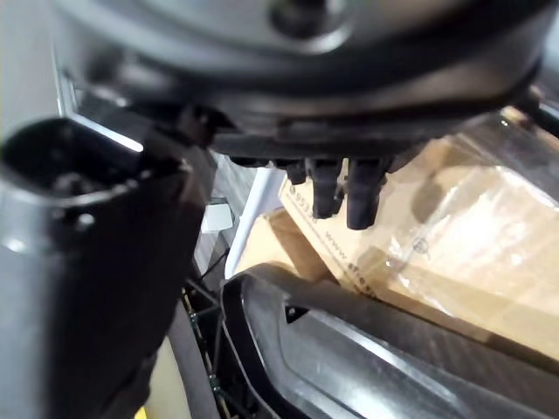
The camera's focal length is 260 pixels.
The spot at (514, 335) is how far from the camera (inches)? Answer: 4.7
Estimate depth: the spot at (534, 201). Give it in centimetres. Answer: 11.0
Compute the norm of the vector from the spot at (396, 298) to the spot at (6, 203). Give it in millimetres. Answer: 171
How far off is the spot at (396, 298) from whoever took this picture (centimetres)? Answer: 15.9
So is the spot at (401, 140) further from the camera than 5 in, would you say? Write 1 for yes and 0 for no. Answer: 0
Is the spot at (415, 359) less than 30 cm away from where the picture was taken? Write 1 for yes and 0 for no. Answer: 1
